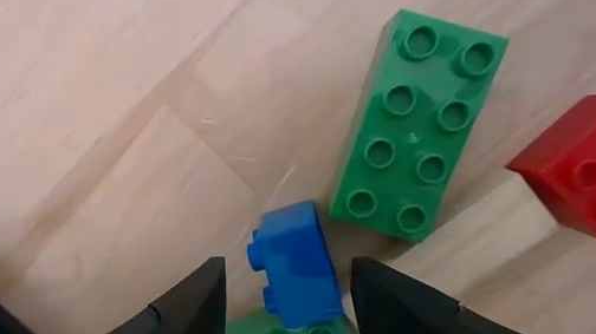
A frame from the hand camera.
The side of the image the longer green block at pixel (421, 125) must move toward to reach the red block at pixel (583, 167) is the right.
Looking at the image, the small blue block at pixel (296, 269) is positioned relative to the red block at pixel (583, 167) in this vertical direction: down.
direction to move the longer green block at pixel (421, 125) to reach the small blue block at pixel (296, 269), left or right: left
